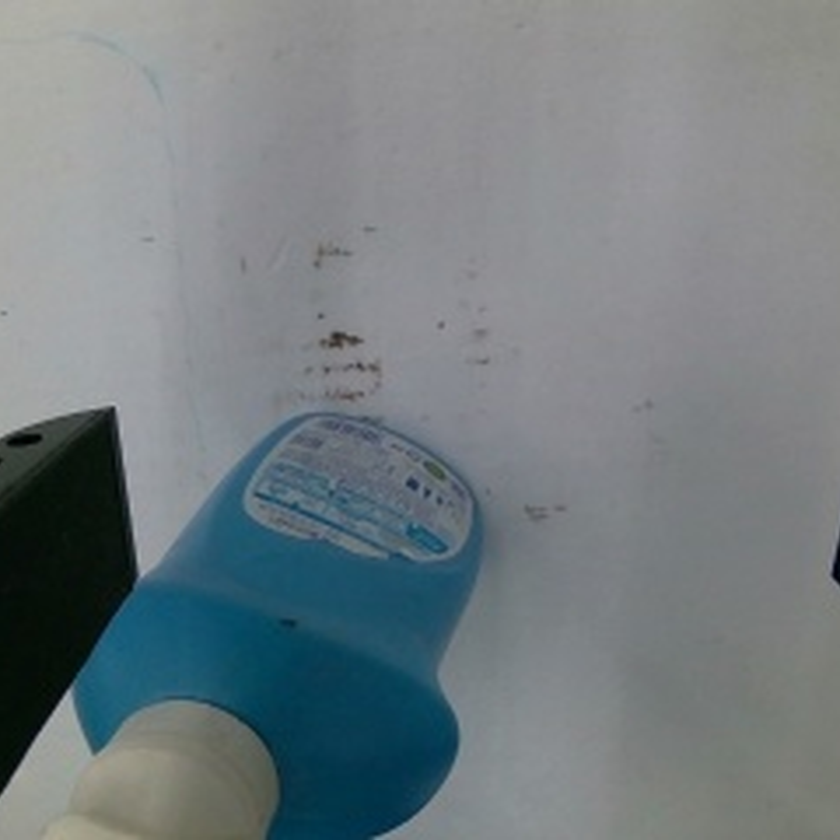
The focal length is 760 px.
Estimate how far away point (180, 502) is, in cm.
32.1
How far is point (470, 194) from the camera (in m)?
0.279
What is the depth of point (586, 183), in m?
0.273
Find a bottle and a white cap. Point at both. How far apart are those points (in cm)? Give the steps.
Bottle: at (264, 659), depth ≈ 14.5 cm
White cap: at (176, 782), depth ≈ 12.0 cm
Difference across the image ≈ 1.5 cm
Depth difference = 14.5 − 12.0 = 2.5 cm
Total distance = √(difference across the image² + depth difference²) = √(1.5² + 2.5²) = 2.9 cm
